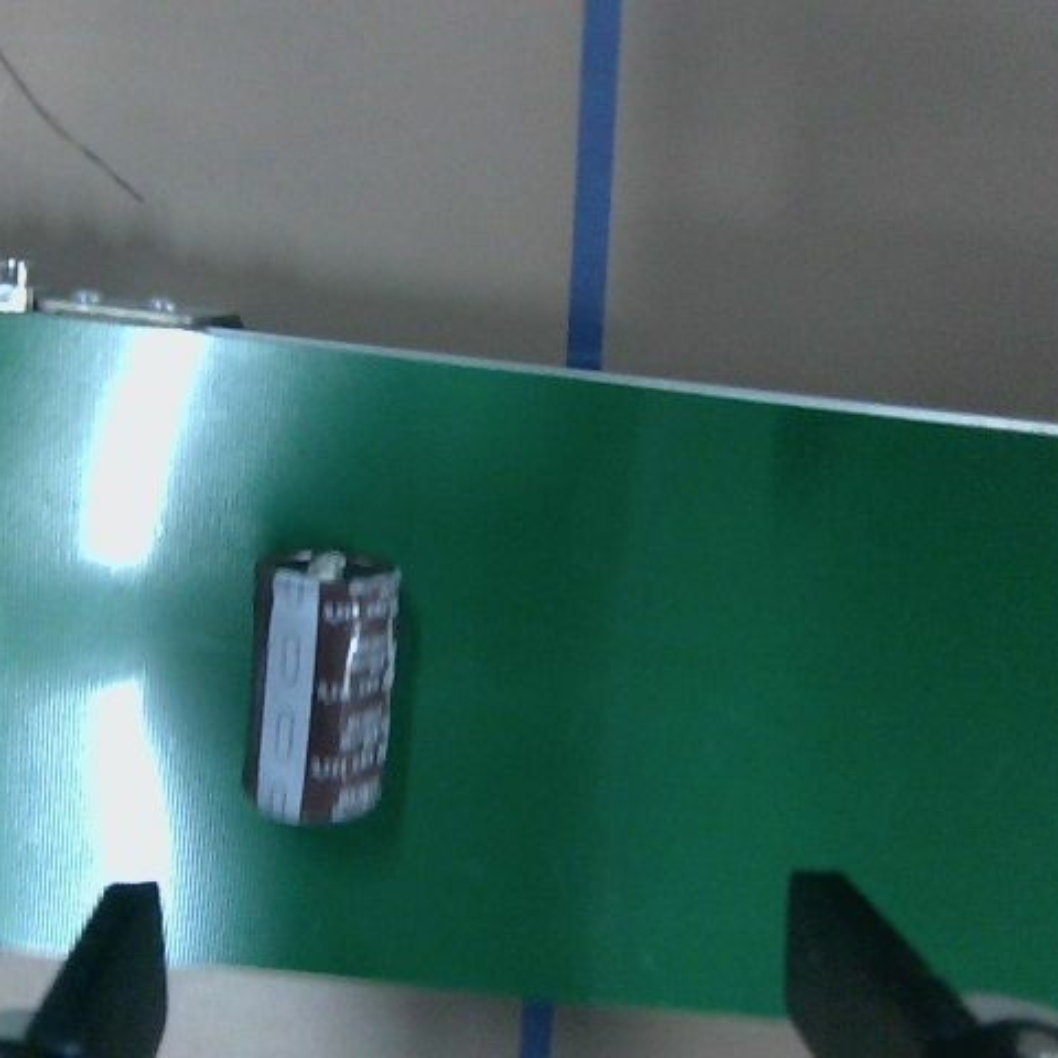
The estimate for the length of the capacitor is 5.9 cm.
Looking through the camera, the capacitor is about 21.1 cm away.
The capacitor measures 2.9 cm across.
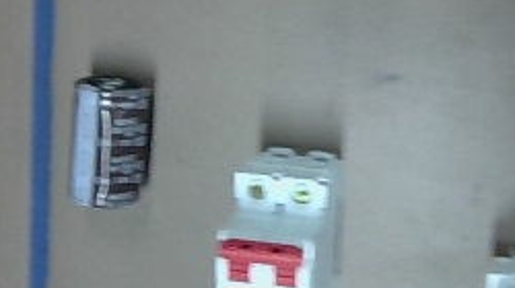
Looking through the camera, the capacitor at (114, 108) is about 41.5 cm away.
